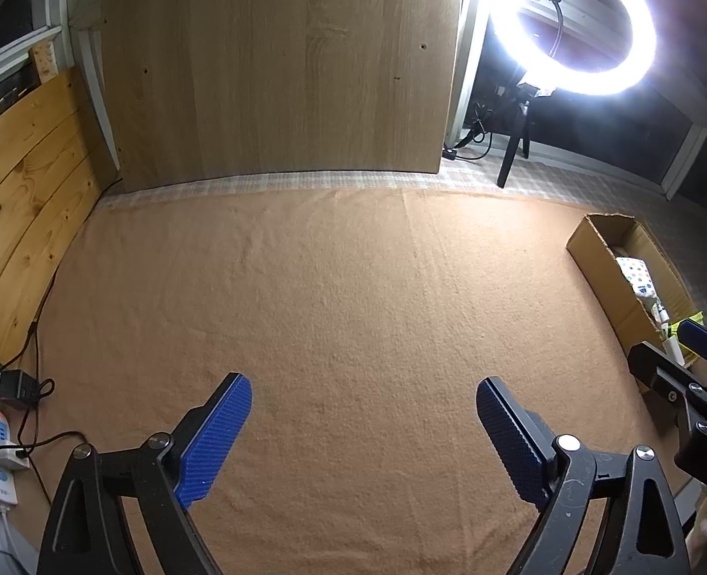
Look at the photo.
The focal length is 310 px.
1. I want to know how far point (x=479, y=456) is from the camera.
22.2cm
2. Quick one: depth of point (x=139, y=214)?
39.0cm
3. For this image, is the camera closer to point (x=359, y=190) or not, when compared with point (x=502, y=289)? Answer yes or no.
No
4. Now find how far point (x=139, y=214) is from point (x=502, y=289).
52.8cm
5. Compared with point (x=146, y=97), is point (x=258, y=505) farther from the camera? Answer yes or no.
No
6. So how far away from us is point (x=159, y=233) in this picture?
36.5cm
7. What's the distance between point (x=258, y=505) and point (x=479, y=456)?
19.1cm
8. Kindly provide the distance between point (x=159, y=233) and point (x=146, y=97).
22.4cm
